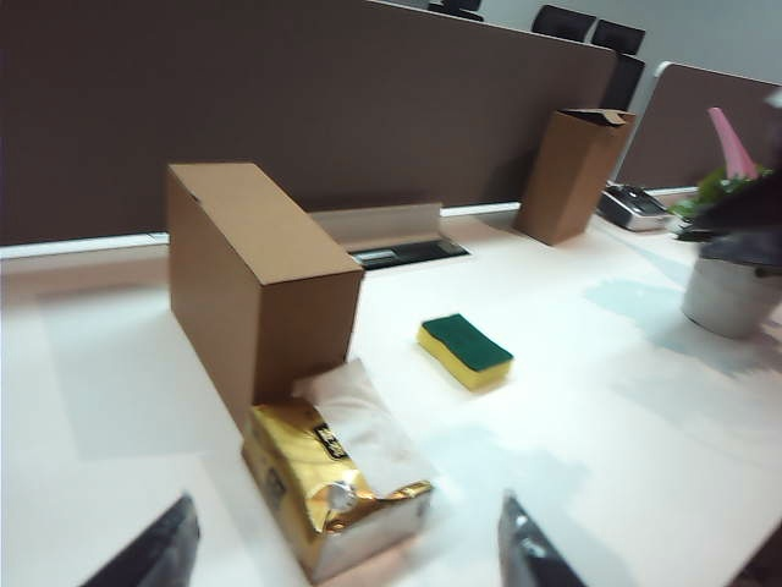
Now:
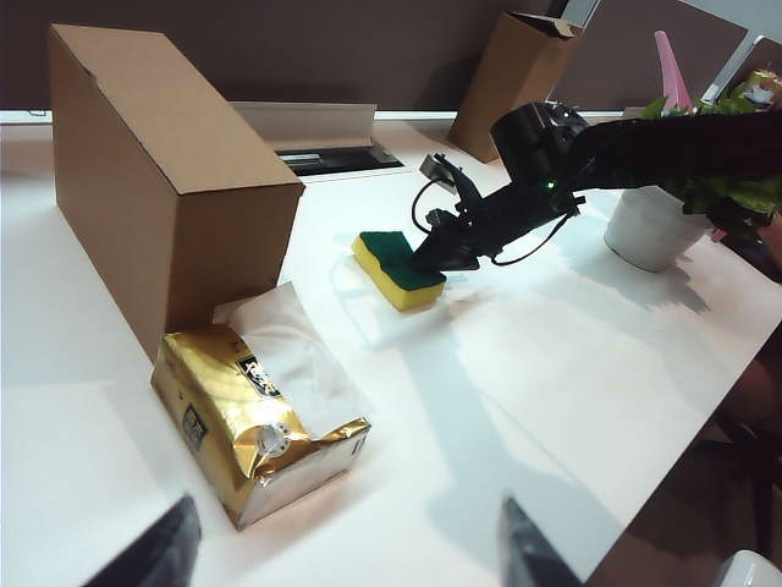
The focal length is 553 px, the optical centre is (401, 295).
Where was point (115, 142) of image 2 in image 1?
[214, 250]
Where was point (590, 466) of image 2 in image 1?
[673, 538]
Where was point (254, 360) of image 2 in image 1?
[326, 427]
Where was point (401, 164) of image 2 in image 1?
[468, 253]
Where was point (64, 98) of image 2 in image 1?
[177, 221]
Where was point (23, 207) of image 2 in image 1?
[144, 311]
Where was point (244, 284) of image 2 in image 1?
[318, 361]
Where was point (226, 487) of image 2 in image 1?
[301, 543]
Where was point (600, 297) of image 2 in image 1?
[679, 368]
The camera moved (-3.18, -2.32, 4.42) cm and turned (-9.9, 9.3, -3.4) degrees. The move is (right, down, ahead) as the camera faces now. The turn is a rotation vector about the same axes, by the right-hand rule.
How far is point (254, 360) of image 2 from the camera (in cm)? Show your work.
In image 1: (326, 427)
Lens distortion: small
With the camera's turn undone = (326, 427) rotated by (9.9, -9.3, 3.4) degrees = (230, 325)
Disparity in y = 325 - 360 = -35 px
Pixels from centre = 325 - 295 = 30 px
Depth = (focal length * move down - pixels from centre * move ahead) / disparity = (553 * (-2.32) - 30 * 4.42) / (-35) = (-1282.96 - 132.6) / (-35) = -1415.56 / (-35) = 40.4 cm
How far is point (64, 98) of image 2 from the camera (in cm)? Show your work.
In image 1: (177, 221)
Lens distortion: small
With the camera's turn undone = (177, 221) rotated by (9.9, -9.3, 3.4) degrees = (60, 91)
Disparity in y = 91 - 98 = -7 px, too small to triangulate
Depth: about 44.6 cm
